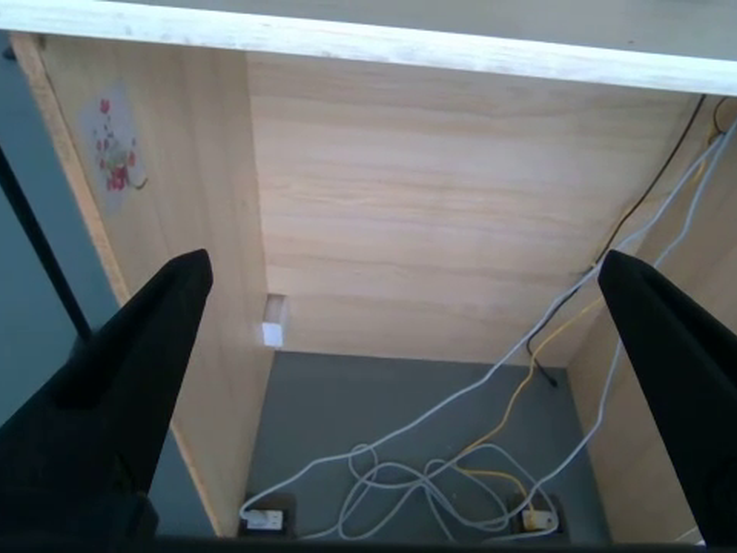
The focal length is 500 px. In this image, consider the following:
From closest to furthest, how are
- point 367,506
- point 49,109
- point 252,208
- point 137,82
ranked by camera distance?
point 49,109, point 137,82, point 252,208, point 367,506

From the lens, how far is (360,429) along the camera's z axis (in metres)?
1.128

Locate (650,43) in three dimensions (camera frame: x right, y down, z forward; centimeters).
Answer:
(14.2, -11.7, 25.9)

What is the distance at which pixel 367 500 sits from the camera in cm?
103.8

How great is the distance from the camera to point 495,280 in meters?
1.068

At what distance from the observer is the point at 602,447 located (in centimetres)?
108.4

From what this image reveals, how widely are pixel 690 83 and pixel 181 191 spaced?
438mm

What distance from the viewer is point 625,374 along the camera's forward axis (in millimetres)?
1025

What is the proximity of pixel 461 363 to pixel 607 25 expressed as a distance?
1049 mm

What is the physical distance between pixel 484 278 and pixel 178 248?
69.3cm

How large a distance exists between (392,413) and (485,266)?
0.395 metres

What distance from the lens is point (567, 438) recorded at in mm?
1152

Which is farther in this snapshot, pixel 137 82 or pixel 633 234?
pixel 633 234

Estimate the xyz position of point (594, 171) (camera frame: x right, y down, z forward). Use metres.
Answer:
(0.389, -0.179, 0.879)

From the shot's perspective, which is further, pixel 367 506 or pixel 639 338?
pixel 367 506

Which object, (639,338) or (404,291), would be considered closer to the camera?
(639,338)

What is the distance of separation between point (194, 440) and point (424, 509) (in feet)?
1.916

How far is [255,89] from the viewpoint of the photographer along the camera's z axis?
0.785 metres

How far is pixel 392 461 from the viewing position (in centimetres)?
108.9

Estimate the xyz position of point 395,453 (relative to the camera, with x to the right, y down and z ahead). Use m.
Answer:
(0.061, 0.382, 1.099)

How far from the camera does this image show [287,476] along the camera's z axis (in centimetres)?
105.1

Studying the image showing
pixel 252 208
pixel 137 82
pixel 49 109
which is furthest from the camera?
pixel 252 208

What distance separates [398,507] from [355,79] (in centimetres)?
80.7
